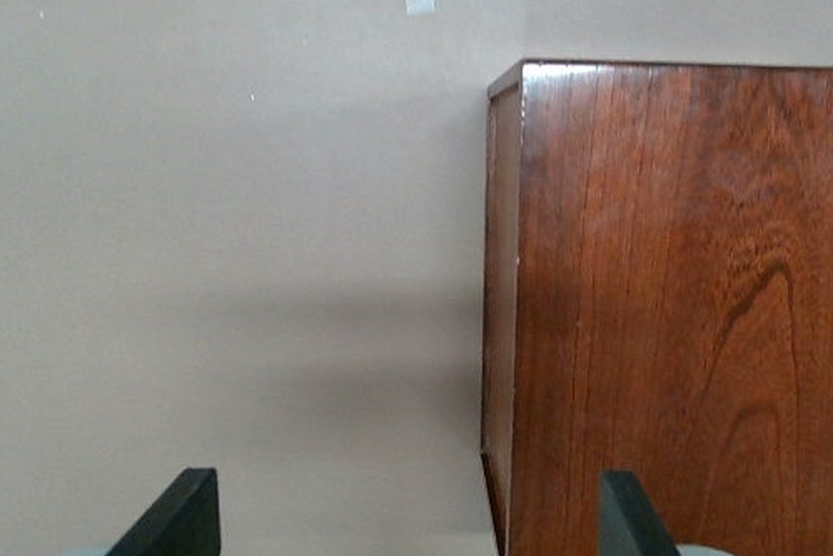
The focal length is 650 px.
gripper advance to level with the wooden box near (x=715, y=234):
21.7 cm
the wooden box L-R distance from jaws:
16.4 cm right
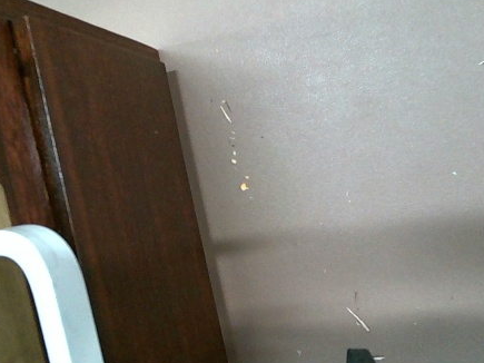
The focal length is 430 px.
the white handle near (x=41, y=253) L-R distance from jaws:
4.7 cm left
